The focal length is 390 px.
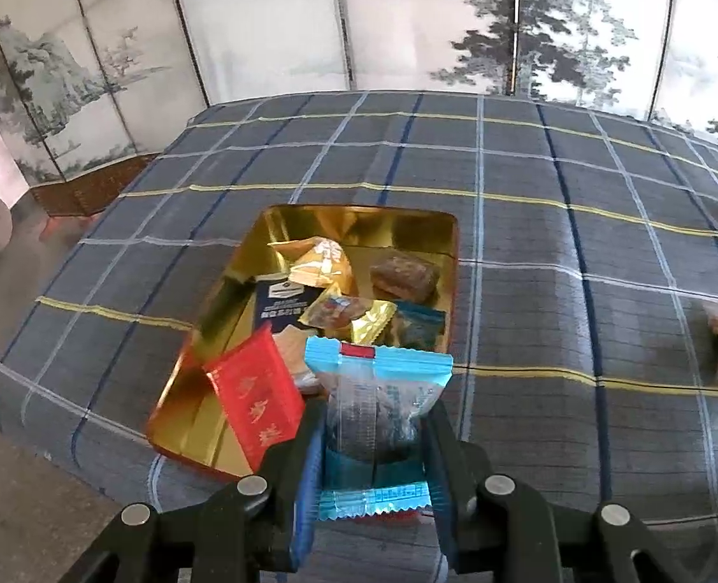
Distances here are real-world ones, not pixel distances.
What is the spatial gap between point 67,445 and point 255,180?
1.244 feet

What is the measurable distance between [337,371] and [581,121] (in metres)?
0.65

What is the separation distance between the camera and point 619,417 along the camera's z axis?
0.22m

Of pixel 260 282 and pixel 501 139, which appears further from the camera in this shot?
pixel 501 139

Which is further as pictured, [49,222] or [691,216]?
[49,222]

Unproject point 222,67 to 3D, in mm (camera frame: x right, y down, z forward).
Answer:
(-448, -733, 1077)

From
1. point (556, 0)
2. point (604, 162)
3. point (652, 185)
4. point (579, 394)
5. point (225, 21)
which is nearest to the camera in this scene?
point (579, 394)

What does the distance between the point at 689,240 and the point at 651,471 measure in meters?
0.29

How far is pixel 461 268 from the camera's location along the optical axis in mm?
338

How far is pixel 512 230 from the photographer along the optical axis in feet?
1.20

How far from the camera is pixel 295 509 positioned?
2.67 inches

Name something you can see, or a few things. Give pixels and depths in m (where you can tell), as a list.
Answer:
- gold-lined rectangular toffee tin [224, 319]: 0.307 m
- light-blue header strip [408, 363]
- brown wrapped cake [404, 276]: 0.305 m
- blue plaid tablecloth [568, 287]: 0.308 m
- yellow foil pouch [321, 262]: 0.302 m

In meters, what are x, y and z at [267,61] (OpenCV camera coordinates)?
(-0.294, -0.728, 1.065)

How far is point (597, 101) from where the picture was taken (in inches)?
36.61

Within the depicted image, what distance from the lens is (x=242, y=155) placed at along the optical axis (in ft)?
1.78

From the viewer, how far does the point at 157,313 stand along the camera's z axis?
347mm

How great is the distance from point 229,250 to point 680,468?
45.0 cm

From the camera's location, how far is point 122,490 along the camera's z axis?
0.775ft
